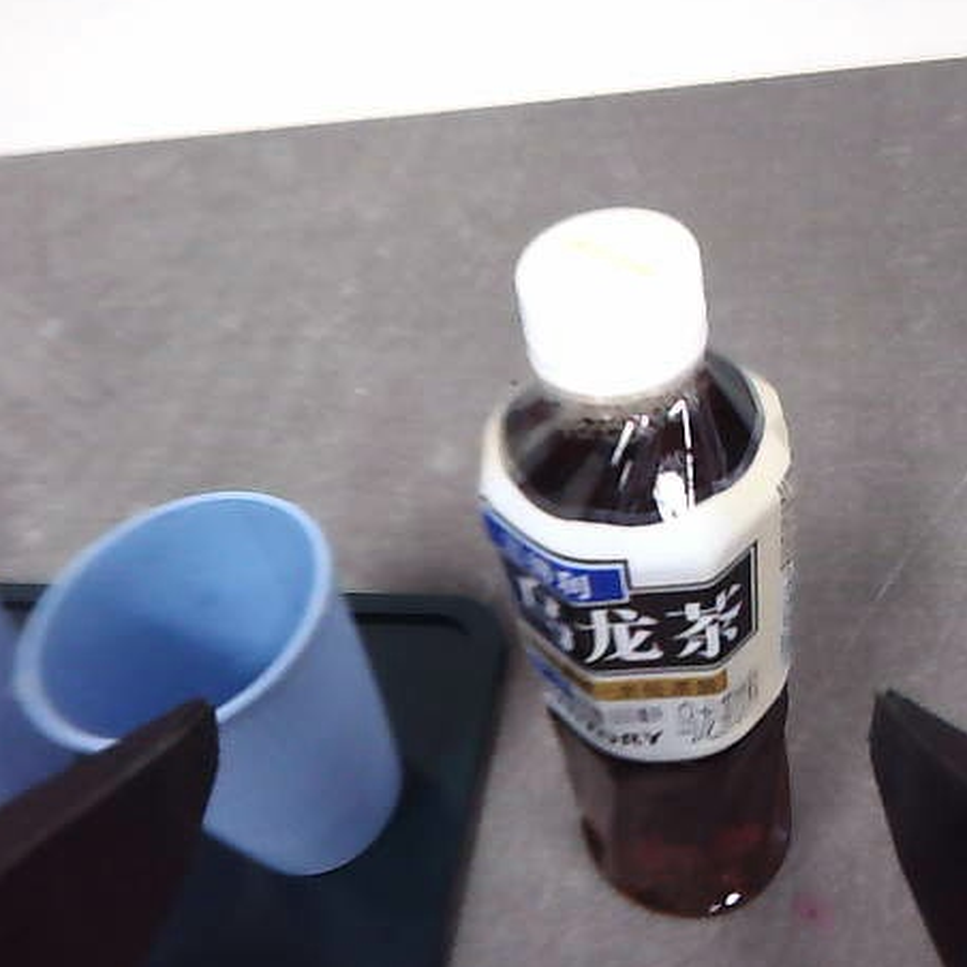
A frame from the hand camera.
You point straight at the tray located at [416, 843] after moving 4.1 centimetres to the left and 14.0 centimetres down.
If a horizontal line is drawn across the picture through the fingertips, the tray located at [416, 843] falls below it.
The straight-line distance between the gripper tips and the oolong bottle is 4.8 centimetres.
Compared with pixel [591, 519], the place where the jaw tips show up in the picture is lower.
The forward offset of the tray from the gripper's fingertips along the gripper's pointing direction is 14.0 centimetres.
